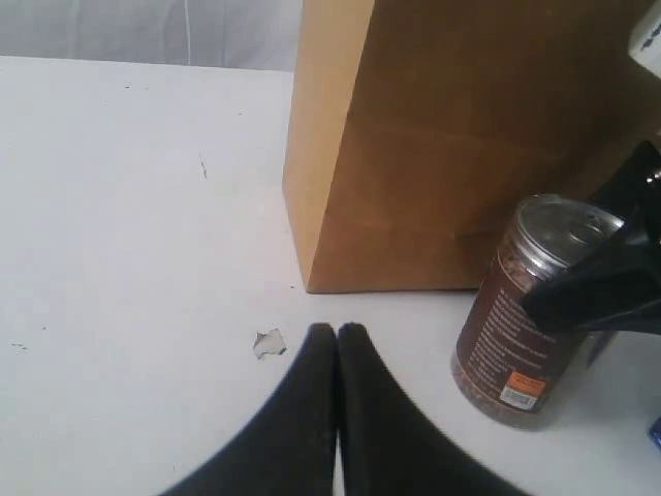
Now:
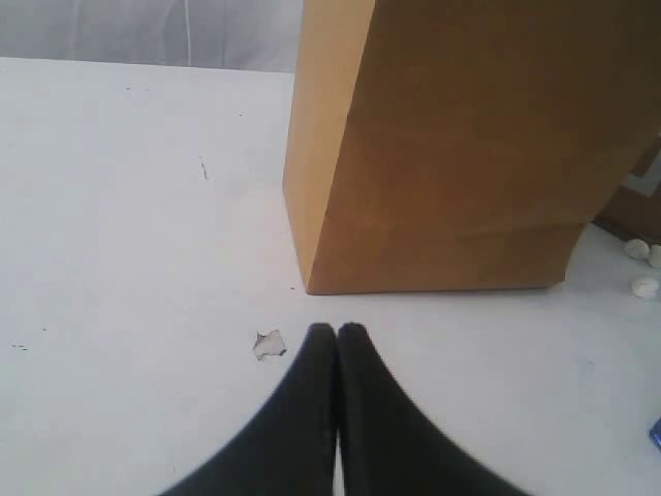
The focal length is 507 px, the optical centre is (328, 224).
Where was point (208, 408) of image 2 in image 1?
[207, 407]
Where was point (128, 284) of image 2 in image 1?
[127, 283]
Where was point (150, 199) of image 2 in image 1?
[149, 198]
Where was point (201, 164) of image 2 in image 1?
[201, 163]
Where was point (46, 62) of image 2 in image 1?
[46, 61]
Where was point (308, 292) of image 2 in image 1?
[307, 291]
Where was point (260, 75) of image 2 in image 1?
[260, 74]
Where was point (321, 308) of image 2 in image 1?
[320, 307]
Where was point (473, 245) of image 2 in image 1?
[473, 244]
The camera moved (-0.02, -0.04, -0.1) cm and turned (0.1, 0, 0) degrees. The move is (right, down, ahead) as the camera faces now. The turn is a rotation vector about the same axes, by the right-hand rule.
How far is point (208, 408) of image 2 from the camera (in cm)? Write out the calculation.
In image 1: (207, 407)
Lens distortion: small
With the camera's turn undone = (207, 407) rotated by (-0.1, 0, 0) degrees = (207, 408)
Disparity in x = 207 − 208 = -1 px, too small to triangulate
Depth by eye ≈ 28.1 cm
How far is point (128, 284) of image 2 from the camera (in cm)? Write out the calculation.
In image 1: (127, 283)
Lens distortion: small
With the camera's turn undone = (127, 283) rotated by (-0.1, 0, 0) degrees = (127, 284)
Disparity in x = 127 − 128 = -1 px, too small to triangulate
Depth by eye ≈ 34.6 cm
